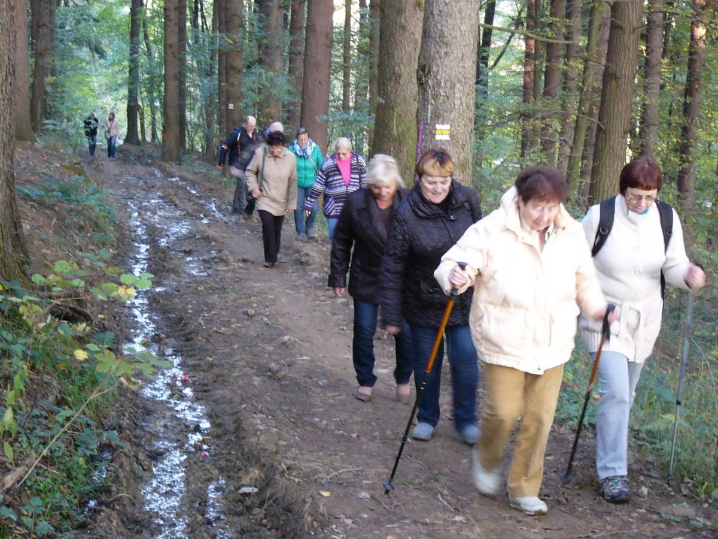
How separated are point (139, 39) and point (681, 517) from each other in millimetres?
35523

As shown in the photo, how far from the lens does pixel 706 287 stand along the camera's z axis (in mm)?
10117

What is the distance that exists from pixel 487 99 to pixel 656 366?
10.5 m

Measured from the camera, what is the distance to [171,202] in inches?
701

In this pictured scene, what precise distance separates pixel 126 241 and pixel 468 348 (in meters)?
9.11

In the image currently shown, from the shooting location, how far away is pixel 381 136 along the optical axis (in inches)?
414

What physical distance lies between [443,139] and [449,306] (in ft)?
11.1

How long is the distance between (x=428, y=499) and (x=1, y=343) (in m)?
3.21

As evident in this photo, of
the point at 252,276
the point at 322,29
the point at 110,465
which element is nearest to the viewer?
the point at 110,465

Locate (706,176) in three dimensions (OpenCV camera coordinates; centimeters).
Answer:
(1084, -289, 2362)

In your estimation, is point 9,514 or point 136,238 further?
point 136,238

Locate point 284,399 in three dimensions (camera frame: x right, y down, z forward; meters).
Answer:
(-0.66, 1.15, 6.71)

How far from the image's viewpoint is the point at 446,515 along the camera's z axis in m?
4.64

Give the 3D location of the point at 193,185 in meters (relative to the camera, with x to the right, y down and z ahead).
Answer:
(-4.62, -2.35, 21.16)

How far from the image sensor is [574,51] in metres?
17.8

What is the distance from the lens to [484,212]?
15312mm

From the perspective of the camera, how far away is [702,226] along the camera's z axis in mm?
15016

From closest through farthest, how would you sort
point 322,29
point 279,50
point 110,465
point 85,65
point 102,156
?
point 110,465 < point 322,29 < point 279,50 < point 102,156 < point 85,65

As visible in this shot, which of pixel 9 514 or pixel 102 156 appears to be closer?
pixel 9 514

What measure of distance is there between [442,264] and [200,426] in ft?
9.22

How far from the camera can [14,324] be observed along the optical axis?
19.2 feet

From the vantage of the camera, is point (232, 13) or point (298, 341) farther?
point (232, 13)

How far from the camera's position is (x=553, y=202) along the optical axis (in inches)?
165
